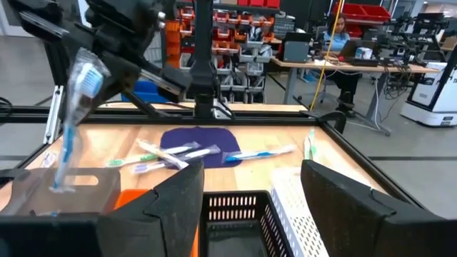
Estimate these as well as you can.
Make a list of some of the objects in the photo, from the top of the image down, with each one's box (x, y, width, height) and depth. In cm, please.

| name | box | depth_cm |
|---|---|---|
| red storage bin | [332, 3, 34, 16] | 415.0 |
| red storage bin | [360, 5, 31, 17] | 417.7 |
| red storage bin | [346, 24, 16, 14] | 422.1 |
| laptop | [338, 40, 38, 18] | 256.9 |
| wooden desk | [272, 58, 166, 78] | 287.7 |
| wooden desk | [0, 124, 385, 86] | 55.5 |
| purple cloth | [160, 126, 81, 42] | 61.3 |
| white perforated basket | [271, 168, 57, 89] | 31.3 |
| black plastic basket | [199, 191, 94, 66] | 36.4 |

